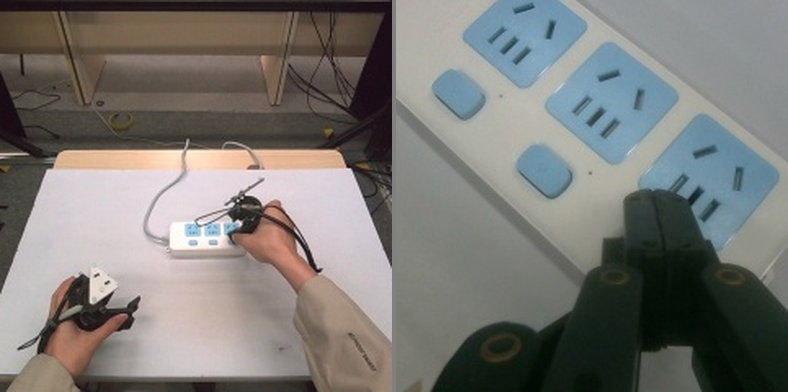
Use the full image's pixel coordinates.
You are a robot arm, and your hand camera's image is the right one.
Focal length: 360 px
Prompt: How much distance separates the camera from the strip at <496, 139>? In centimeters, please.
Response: Approximately 12.3 centimeters

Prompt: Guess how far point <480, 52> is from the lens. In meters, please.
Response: Approximately 0.130 meters

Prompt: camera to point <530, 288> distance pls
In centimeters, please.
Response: Approximately 14.0 centimeters

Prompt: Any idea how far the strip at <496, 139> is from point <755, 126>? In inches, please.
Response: Approximately 4.1 inches

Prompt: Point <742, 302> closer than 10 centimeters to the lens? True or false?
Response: True

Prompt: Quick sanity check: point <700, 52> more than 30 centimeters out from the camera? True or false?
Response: False

